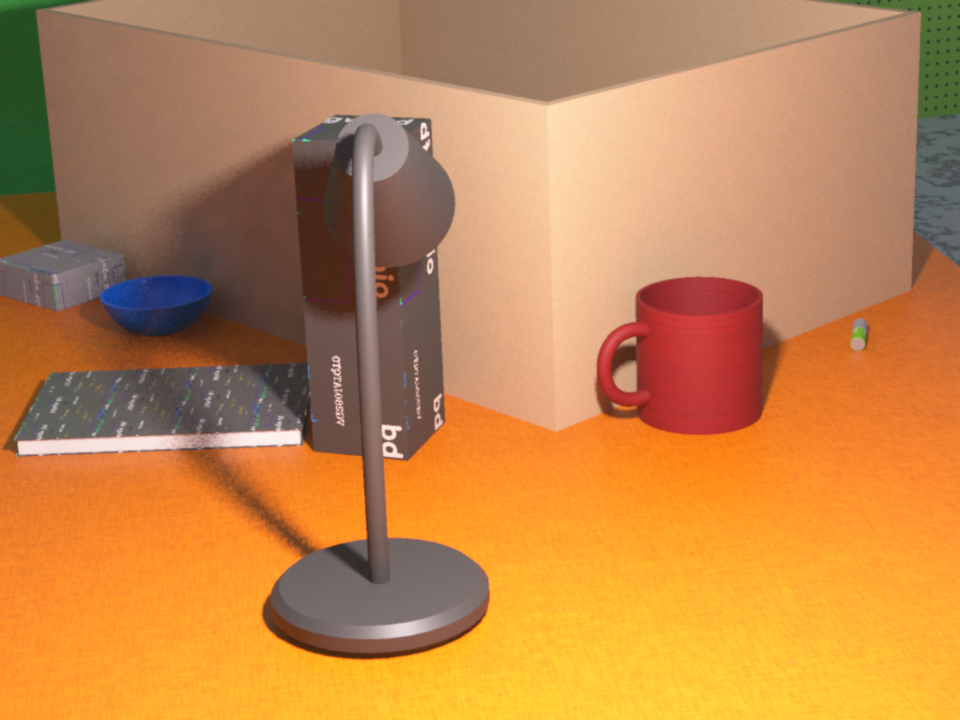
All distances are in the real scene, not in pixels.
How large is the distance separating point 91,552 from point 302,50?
2.619 feet

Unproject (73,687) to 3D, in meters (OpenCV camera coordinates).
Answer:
(-0.208, 0.168, 1.039)

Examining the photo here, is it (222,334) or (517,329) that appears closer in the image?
(517,329)

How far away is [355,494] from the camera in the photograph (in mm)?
1260

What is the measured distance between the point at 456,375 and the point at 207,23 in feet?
1.801

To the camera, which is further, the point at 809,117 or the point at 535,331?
the point at 809,117

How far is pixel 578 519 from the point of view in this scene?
1212 millimetres

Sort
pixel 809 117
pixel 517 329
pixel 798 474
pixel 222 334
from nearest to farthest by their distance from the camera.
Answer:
pixel 798 474 < pixel 517 329 < pixel 809 117 < pixel 222 334

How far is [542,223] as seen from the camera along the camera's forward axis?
1.303 meters

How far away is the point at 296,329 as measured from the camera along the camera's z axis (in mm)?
1533

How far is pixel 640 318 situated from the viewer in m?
1.334

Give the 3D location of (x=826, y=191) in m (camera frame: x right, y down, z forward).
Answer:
(0.256, -0.124, 1.495)

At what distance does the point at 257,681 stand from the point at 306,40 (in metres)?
0.963

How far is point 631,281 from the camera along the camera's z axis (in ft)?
4.480

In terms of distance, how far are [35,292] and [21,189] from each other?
0.518 metres

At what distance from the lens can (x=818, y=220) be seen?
1.496 meters

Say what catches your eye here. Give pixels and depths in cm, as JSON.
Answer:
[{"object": "box", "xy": [60, 274], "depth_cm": 162.6}, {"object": "mug", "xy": [692, 356], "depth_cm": 131.3}]

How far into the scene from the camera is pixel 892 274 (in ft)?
5.180
